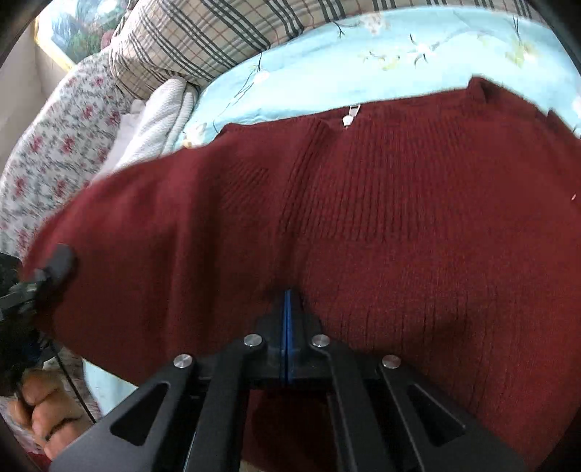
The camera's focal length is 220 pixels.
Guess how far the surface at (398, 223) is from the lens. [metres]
The surface at (398, 223) sits about 0.098 metres away.
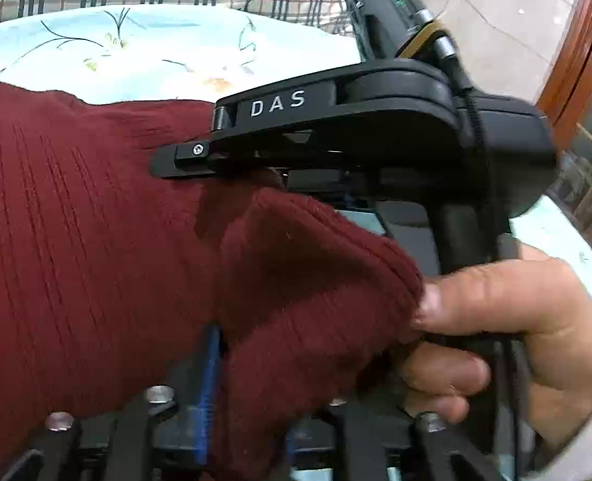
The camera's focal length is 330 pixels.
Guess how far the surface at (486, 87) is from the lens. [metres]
The surface at (486, 87) sits about 1.419 metres away.
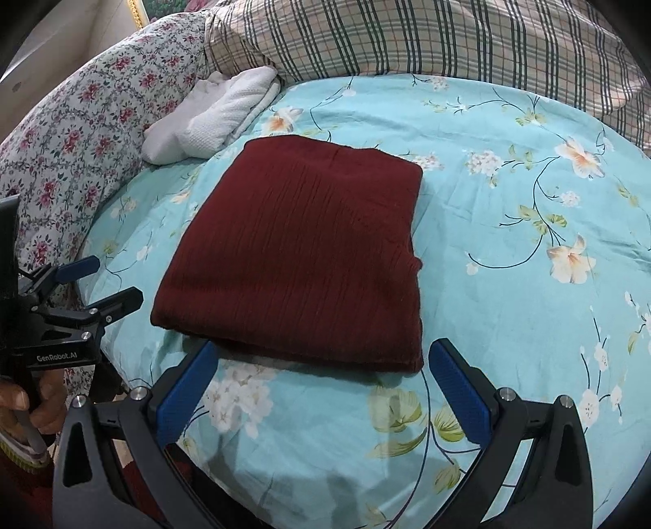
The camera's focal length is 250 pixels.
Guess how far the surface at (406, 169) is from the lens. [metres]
The surface at (406, 169) sits about 0.236 metres away.
